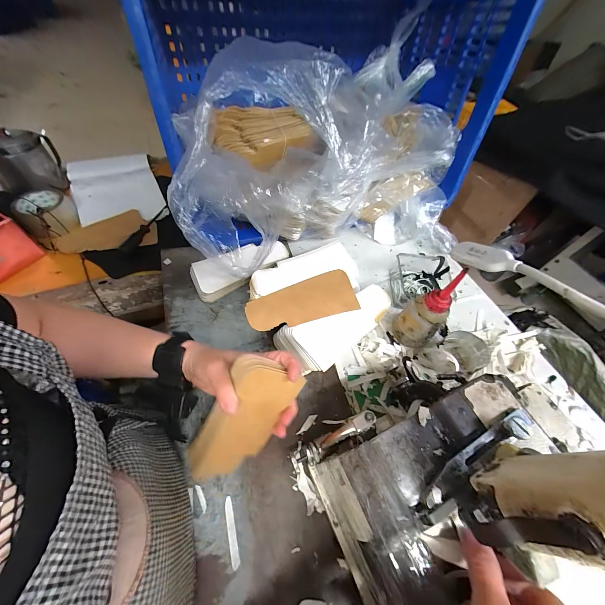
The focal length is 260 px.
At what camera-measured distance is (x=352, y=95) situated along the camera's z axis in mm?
444

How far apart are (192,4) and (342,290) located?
2.304 ft

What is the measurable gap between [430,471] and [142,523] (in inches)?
10.08

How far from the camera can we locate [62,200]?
0.602 meters

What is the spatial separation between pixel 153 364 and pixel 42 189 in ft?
2.088

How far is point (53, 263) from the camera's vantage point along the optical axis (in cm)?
56.5

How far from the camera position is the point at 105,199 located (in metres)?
0.667

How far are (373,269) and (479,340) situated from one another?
0.230 meters

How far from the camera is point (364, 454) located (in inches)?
10.03

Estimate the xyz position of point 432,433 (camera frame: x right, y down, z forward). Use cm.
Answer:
(13.2, 13.3, 26.7)

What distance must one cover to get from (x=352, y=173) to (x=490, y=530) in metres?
0.394

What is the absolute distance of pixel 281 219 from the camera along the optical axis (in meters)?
0.505

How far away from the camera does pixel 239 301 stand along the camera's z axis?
1.585 feet

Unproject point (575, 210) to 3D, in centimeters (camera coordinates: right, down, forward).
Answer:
(140.2, -47.1, 136.0)

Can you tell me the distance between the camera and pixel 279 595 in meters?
0.290

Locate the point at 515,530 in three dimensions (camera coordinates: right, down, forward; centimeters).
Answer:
(11.8, 12.7, 14.7)

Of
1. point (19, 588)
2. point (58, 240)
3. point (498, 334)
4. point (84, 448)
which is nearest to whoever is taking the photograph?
point (19, 588)

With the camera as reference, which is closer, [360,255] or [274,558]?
[274,558]

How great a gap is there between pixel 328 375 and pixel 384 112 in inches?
19.93

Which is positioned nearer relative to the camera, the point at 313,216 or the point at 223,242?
the point at 223,242

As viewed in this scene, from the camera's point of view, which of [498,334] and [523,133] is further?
[523,133]

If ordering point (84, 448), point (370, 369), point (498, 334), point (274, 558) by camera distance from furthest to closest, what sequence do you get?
point (498, 334) > point (370, 369) > point (274, 558) > point (84, 448)

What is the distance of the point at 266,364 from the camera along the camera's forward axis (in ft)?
0.956
